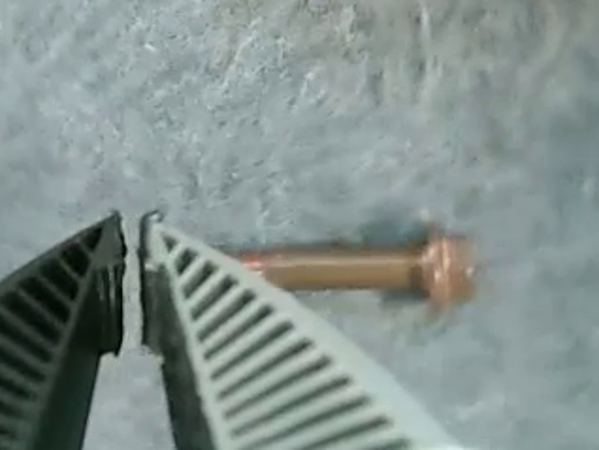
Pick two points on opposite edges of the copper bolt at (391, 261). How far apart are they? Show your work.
Real size ~ 5.0 cm
Endpoints: (259, 248), (473, 270)
Size in the image = sqrt((473 - 259)**2 + (270 - 248)**2) = 215 px
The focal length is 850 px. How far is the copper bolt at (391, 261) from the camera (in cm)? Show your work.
Depth = focal length * real size / size in the image = 850 * 5.0 / 215 = 19.8 cm
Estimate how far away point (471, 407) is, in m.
0.193
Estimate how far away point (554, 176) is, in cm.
19.7
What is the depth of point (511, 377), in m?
0.192
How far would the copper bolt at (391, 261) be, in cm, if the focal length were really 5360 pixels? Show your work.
Depth = focal length * real size / size in the image = 5360 * 5.0 / 215 = 124.7 cm
